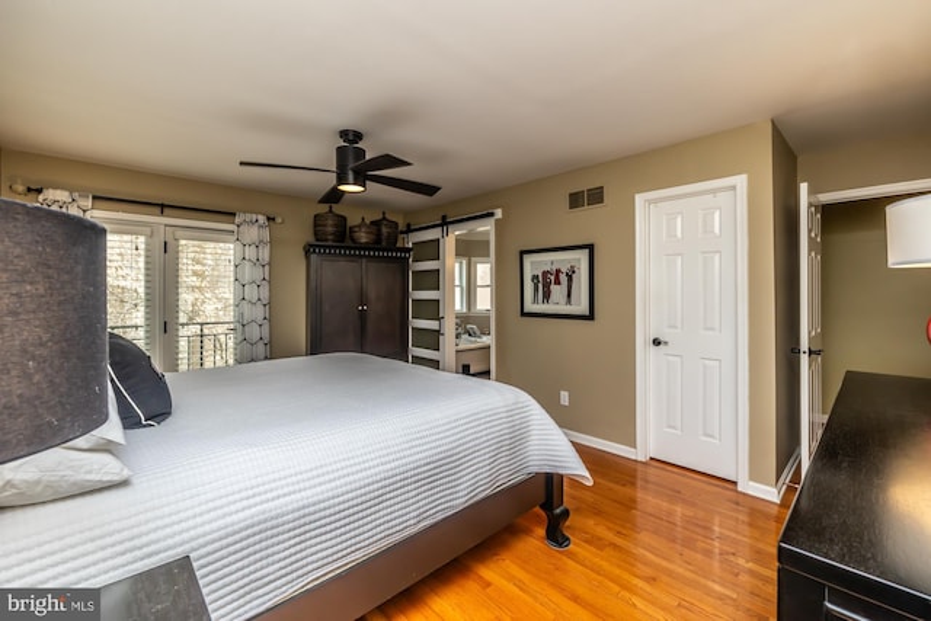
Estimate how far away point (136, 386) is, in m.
1.618
